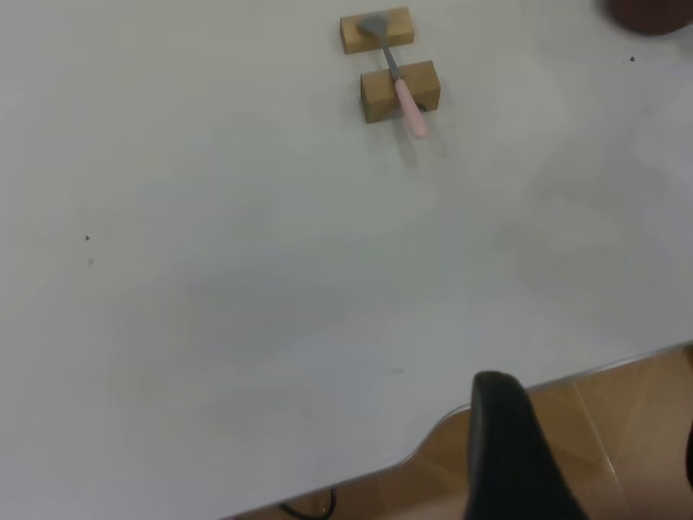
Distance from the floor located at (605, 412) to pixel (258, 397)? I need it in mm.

Straight line: 999 millimetres.

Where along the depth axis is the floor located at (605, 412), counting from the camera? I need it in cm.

That's 126.5 centimetres.

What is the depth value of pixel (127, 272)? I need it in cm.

The camera is 48.8 centimetres from pixel (127, 272).

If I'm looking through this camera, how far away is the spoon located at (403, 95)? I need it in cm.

About 50.6 centimetres.

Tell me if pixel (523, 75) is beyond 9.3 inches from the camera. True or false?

True

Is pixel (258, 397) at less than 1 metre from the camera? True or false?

True

